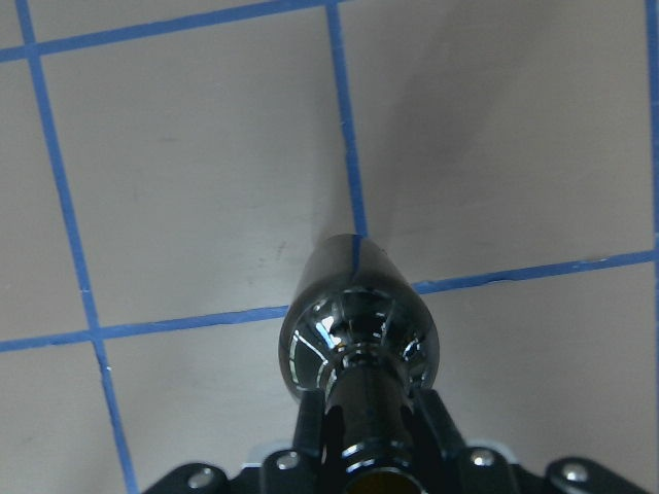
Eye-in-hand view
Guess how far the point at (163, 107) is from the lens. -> 15.3 inches
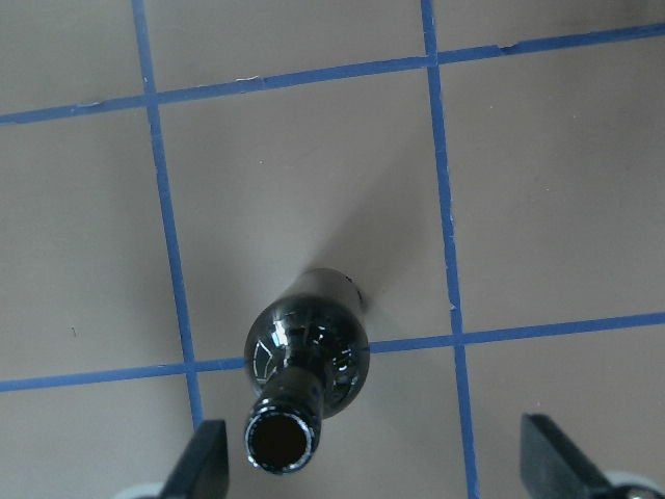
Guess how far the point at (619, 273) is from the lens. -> 16.0 inches
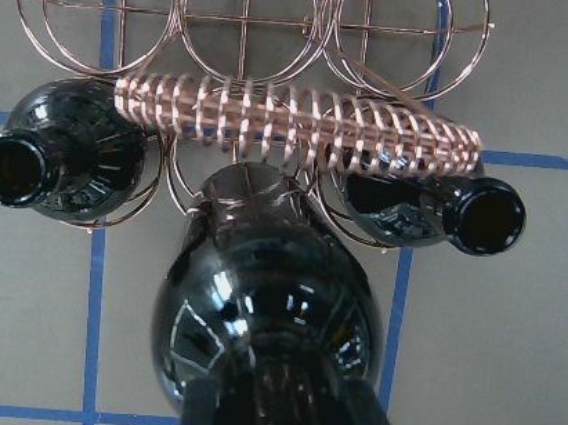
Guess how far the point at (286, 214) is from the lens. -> 8.6 inches
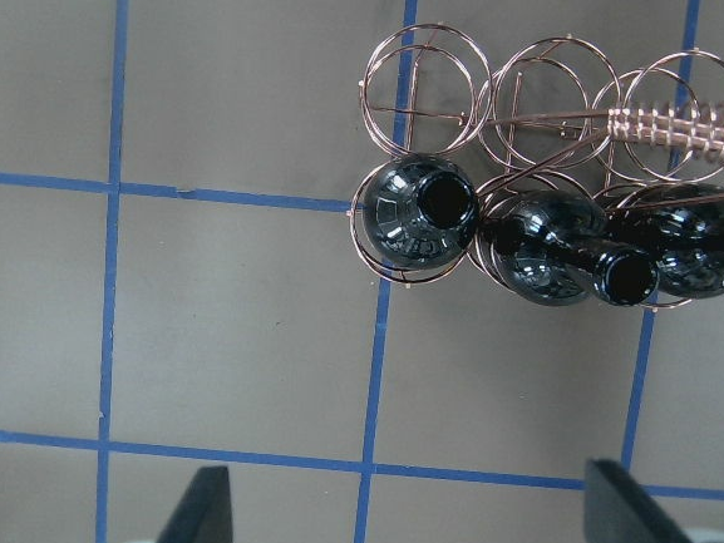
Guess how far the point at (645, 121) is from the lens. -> 7.5 inches
